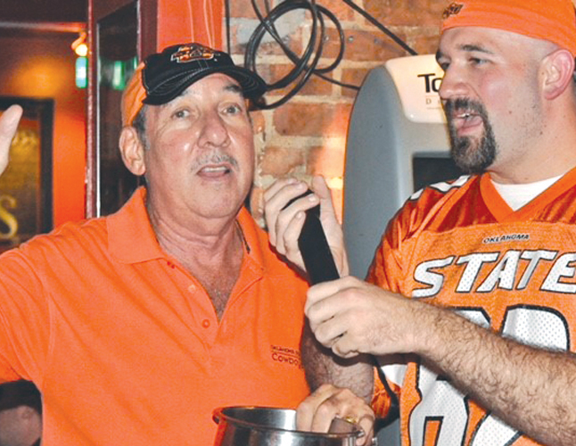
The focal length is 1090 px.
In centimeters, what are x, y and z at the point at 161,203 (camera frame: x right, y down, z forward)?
(-27, -4, 234)

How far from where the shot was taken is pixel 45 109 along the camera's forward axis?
23.1 feet

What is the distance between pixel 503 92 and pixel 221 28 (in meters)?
0.90

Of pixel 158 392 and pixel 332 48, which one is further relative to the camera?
pixel 332 48

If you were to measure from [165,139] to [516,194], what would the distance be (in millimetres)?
743

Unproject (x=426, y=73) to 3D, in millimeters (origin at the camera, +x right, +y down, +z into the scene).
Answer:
(340, -366, 2662)

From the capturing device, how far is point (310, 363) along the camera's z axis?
2182mm

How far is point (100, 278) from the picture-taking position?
2184 millimetres

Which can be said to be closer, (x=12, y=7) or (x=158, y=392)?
(x=158, y=392)

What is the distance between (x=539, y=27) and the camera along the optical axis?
7.12ft

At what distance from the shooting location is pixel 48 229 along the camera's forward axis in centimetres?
700

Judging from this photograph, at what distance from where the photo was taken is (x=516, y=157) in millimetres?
2121

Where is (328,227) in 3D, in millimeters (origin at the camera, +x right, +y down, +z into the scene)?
(79, 8, 2129)

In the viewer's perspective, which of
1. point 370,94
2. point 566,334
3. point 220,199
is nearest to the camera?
point 566,334

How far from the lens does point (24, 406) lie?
147 inches

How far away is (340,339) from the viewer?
1735 mm

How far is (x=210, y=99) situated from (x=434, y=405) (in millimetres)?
795

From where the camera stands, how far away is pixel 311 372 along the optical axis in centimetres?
219

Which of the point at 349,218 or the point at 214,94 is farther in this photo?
the point at 349,218

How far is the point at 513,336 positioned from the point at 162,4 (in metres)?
1.30

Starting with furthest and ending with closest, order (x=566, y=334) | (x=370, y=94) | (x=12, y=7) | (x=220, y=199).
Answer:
(x=12, y=7) → (x=370, y=94) → (x=220, y=199) → (x=566, y=334)

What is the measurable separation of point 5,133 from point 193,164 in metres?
0.61

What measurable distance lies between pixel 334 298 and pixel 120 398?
0.59m
